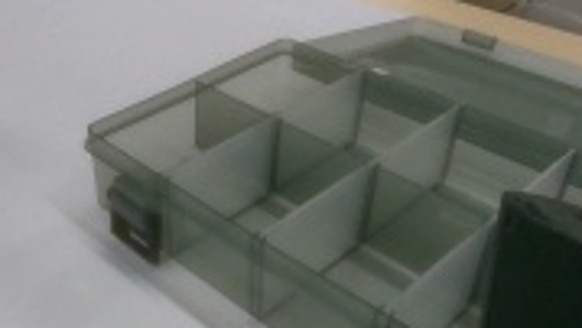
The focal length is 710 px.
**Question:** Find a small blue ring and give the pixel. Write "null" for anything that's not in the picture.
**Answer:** null

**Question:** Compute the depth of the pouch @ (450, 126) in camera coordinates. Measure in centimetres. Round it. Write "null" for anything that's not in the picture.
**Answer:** null

**Question:** Looking at this photo, what's the depth of the box @ (417, 225) (centimetres)? Round it. Write "null" for anything that's not in the picture.
**Answer:** 28

